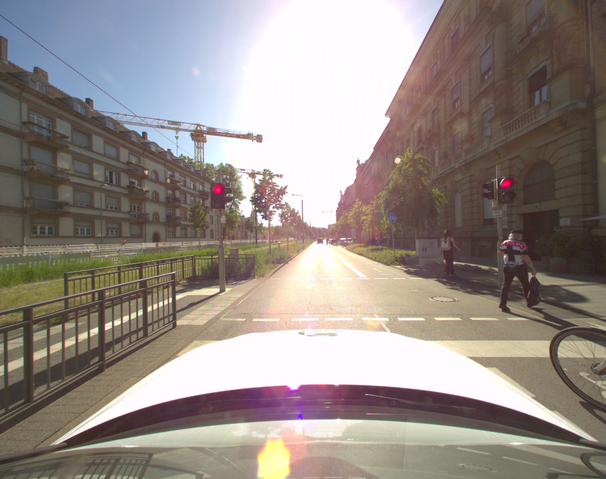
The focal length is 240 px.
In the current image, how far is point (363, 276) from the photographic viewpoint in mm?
9881

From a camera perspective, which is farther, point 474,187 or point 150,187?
point 150,187

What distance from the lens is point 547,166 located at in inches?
425

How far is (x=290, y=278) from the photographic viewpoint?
9657 mm

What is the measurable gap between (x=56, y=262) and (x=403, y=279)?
17379 millimetres

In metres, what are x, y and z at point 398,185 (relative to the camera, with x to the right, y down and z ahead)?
(6.45, -3.58, 15.92)

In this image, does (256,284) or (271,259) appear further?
(271,259)

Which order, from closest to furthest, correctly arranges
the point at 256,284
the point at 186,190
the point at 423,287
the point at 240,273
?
the point at 423,287
the point at 256,284
the point at 240,273
the point at 186,190

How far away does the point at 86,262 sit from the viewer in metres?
13.8

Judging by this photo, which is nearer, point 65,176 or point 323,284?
point 323,284

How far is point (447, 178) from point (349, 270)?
13.4m

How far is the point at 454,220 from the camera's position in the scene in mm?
18586

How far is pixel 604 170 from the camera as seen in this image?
8300 mm

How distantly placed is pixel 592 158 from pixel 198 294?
14724 mm

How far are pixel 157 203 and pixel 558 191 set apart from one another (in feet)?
145

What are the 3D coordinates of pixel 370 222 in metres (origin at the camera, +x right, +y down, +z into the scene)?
(7.36, -1.79, 25.60)

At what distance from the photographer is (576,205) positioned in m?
9.14

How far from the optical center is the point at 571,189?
365 inches

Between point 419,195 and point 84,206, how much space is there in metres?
33.3

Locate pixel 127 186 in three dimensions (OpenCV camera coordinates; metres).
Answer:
(-22.80, -6.73, 32.71)

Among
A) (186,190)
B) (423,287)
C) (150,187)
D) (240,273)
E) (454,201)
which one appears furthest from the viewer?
(186,190)

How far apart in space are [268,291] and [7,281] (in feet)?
35.5

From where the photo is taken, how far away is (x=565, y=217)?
9557mm
